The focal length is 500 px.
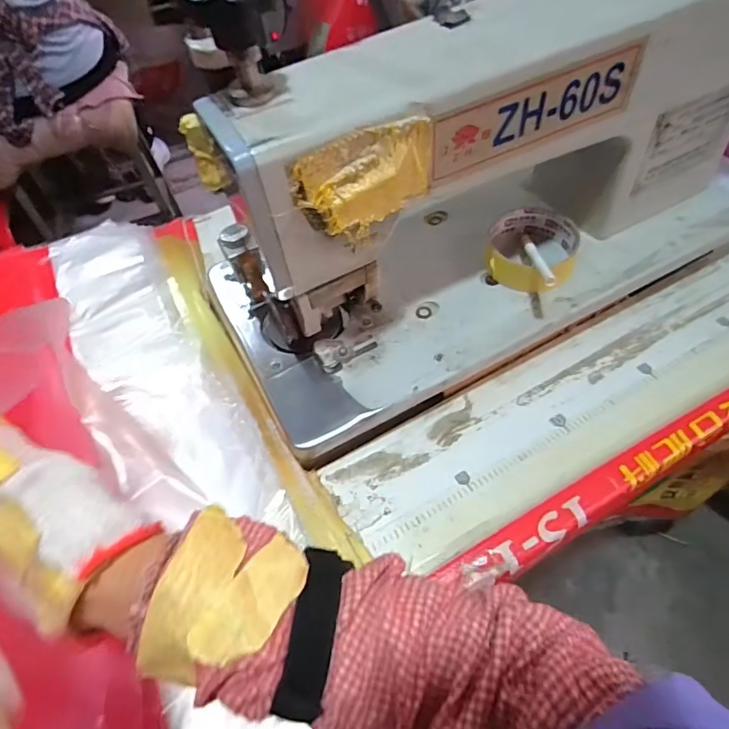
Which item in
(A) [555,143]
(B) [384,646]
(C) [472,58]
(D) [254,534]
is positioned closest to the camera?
(B) [384,646]

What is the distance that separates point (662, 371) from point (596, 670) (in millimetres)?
318

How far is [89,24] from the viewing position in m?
1.22

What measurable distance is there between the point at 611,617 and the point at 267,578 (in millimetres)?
1089

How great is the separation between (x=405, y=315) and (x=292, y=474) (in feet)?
0.56

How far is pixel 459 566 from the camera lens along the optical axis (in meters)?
0.37

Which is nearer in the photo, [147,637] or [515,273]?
[147,637]

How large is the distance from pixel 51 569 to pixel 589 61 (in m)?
0.41

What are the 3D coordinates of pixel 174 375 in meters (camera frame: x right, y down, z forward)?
(-0.170, 0.010, 0.448)

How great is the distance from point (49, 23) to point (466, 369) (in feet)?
4.33

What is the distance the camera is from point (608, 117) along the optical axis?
370 millimetres

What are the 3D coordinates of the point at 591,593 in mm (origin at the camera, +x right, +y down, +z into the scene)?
(502, 505, 1105)

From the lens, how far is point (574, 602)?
3.659 feet

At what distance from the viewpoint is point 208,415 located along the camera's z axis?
0.43 m

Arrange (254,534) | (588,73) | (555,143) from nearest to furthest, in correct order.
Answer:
(254,534)
(588,73)
(555,143)

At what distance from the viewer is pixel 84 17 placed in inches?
47.31

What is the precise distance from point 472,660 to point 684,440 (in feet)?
0.98

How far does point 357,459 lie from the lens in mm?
431

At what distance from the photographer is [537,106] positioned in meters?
0.33

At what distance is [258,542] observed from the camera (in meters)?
0.26

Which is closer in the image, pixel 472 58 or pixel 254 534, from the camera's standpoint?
pixel 254 534

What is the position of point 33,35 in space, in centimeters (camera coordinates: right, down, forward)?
(-73.3, -73.0, 110.9)

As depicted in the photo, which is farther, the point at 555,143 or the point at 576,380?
the point at 576,380
